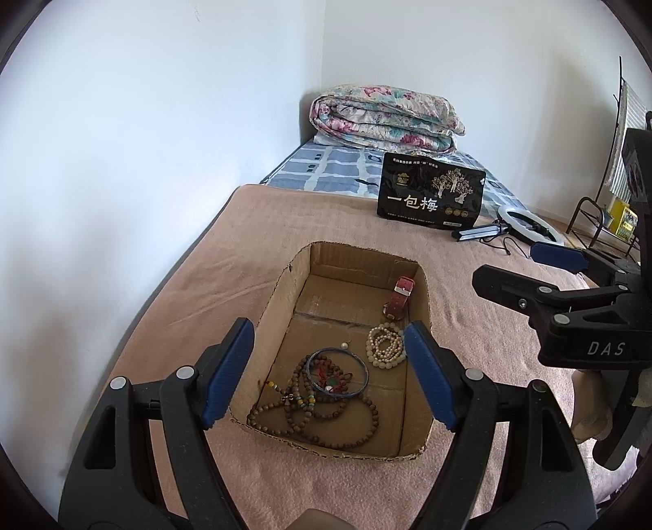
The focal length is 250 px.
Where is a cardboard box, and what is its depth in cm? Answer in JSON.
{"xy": [329, 297], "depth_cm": 35.3}
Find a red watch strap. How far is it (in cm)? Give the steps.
Position in the image: (395, 310)
Opposite edges: (390, 319), (410, 278)
Size in pixels = √((410 - 390)² + (319 - 278)²) = 46 px
True size ≈ 5.7 cm
Distance from the camera = focal length × true size / size in pixels = 250 × 5.7 / 46 = 31.0 cm
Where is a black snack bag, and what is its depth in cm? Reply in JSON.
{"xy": [422, 190], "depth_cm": 50.2}
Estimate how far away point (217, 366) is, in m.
0.078
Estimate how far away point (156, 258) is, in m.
0.350
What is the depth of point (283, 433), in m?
0.197
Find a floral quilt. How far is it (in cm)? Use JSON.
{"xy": [388, 118], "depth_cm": 101.6}
